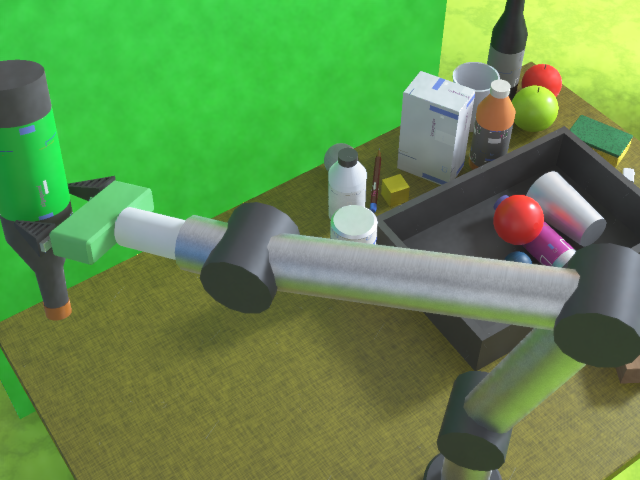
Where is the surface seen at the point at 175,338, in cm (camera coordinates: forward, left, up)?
(131.7, 20.7, -14.1)

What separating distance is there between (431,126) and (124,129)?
1.759ft

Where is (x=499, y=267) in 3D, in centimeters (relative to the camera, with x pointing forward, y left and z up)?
(82.3, -16.0, -2.5)

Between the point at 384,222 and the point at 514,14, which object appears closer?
the point at 384,222

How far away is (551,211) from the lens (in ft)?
4.60

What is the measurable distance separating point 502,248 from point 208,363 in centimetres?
48.4

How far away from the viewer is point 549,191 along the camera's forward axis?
1.41 m

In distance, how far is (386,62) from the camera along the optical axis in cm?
189.6

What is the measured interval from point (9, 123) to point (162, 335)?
492 millimetres

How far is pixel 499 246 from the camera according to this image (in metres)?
1.42

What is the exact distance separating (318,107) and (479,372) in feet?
3.13

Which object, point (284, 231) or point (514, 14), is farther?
point (514, 14)

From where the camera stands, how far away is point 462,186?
142.3 cm

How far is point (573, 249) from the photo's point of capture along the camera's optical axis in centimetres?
136.1

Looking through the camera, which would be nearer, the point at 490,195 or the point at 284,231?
the point at 284,231

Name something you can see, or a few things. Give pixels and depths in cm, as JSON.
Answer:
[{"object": "cup", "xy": [567, 209], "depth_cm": 138.5}]

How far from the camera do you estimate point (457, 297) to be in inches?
32.43

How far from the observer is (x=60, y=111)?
1.49 meters
